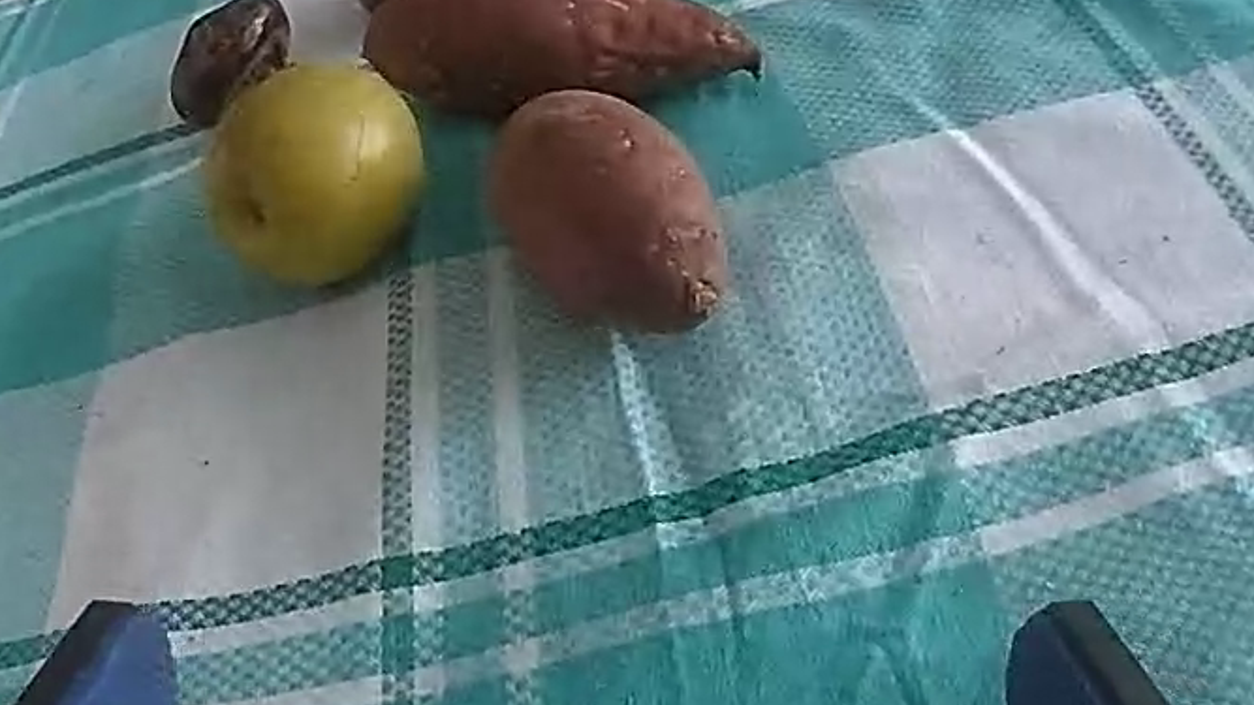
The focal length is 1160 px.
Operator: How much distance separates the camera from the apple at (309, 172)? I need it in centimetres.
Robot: 23.9 cm
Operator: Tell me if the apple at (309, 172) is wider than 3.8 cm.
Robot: yep
